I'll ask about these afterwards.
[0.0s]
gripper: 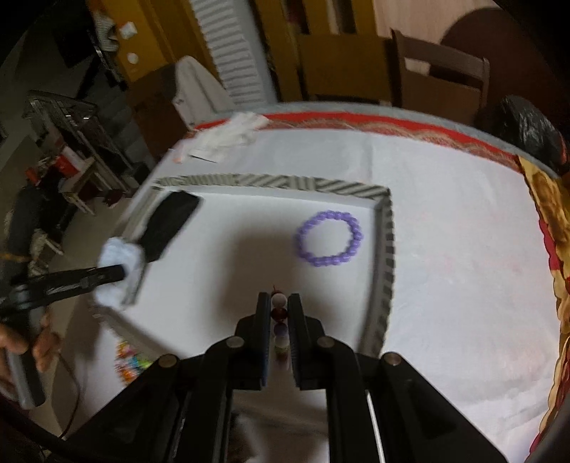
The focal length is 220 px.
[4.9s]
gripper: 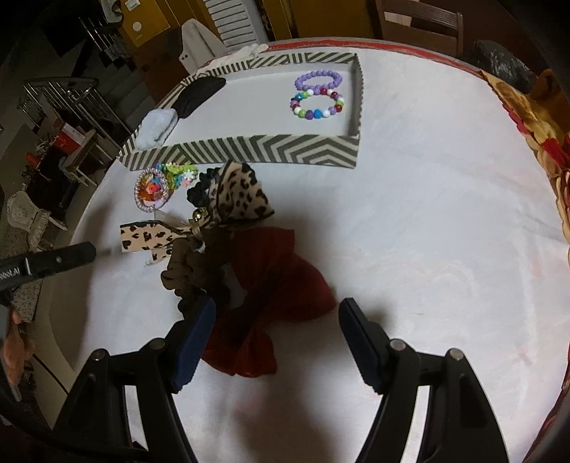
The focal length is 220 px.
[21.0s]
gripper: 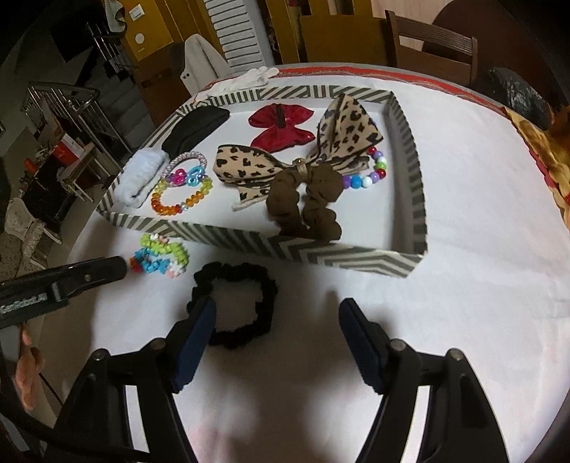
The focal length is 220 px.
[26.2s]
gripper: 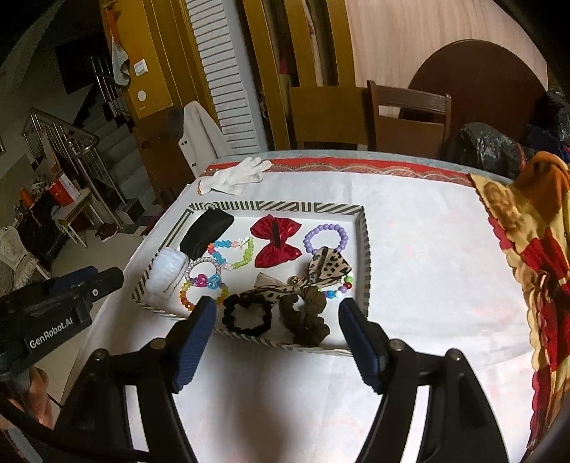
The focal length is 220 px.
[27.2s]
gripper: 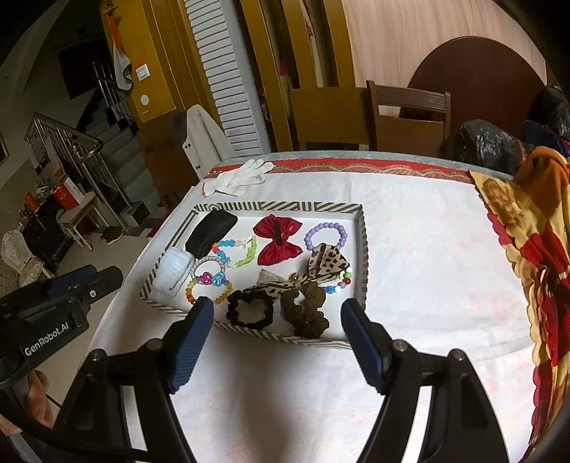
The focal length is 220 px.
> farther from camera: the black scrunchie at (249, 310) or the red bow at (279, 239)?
the red bow
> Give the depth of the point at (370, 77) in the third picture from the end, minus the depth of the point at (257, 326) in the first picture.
0.214 m
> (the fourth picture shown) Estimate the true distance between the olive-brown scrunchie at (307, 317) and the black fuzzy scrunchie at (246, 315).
0.080 m
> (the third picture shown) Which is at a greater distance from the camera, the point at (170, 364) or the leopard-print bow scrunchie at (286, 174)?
the leopard-print bow scrunchie at (286, 174)
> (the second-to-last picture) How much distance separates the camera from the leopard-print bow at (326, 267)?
0.253 m
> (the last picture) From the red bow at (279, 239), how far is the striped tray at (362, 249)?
0.129 m
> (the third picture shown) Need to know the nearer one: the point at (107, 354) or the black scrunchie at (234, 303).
the point at (107, 354)
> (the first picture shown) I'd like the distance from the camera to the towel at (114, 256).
0.216 m
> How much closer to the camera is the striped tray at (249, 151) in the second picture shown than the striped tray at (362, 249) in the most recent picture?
0.106 m
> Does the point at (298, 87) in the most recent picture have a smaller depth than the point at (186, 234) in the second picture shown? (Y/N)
N
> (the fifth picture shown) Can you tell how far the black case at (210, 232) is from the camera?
0.376 m
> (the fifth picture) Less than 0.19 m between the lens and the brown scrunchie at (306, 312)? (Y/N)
N
